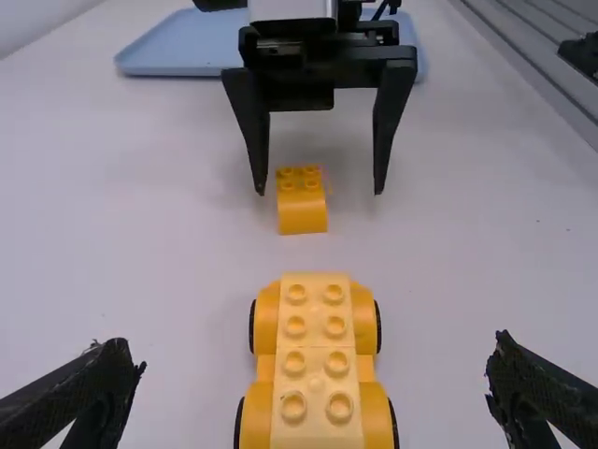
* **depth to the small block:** 239 mm.
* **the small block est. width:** 31 mm.
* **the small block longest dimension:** 48 mm.
